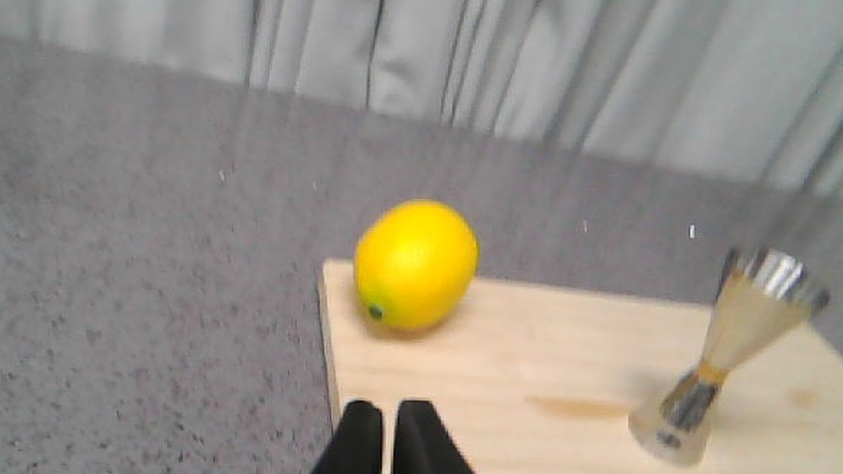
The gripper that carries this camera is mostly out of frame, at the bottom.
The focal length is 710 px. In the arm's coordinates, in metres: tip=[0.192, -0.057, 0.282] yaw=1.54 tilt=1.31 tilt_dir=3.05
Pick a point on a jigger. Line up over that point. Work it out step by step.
Jigger: at (767, 293)
Where the gripper would land: below the picture
Error right in the picture ≈ 0.192 m
Error up in the picture ≈ 0.172 m
Picture right, in the arm's axes = (cos(yaw), sin(yaw)) = (cos(1.54), sin(1.54)) = (0.031, 1.000)
Picture up, in the arm's axes = (-sin(yaw), cos(yaw)) = (-1.000, 0.031)
Move = error right × picture right + error up × picture up = 0.192 × (0.031, 1.000) + 0.172 × (-1.000, 0.031) = (-0.166, 0.197) m
New position = tip + move = (0.192, -0.057) + (-0.166, 0.197) = (0.026, 0.140) m
Length of the move = √((-0.166)² + 0.197²) = 0.258 m
Lined up already (within 0.02 m)? 0.258 ≥ 0.02, so no
